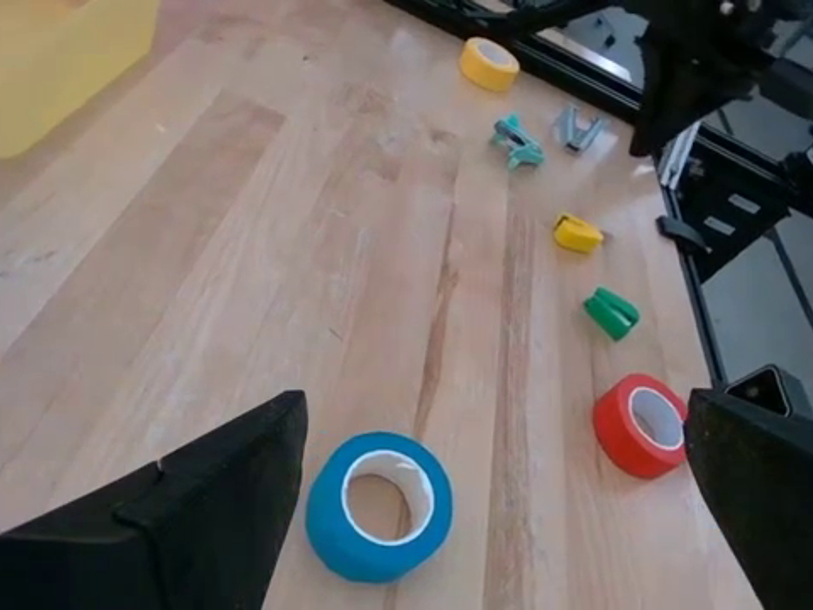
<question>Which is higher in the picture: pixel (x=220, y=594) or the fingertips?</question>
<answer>the fingertips</answer>
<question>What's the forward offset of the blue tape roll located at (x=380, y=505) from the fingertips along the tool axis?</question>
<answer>4.5 in</answer>
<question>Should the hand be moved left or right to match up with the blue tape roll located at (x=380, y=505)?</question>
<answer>left</answer>
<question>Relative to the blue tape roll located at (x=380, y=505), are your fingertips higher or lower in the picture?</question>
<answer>higher</answer>
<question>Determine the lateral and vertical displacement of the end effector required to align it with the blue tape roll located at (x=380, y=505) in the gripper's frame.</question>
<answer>left by 1.5 in / down by 4.6 in</answer>
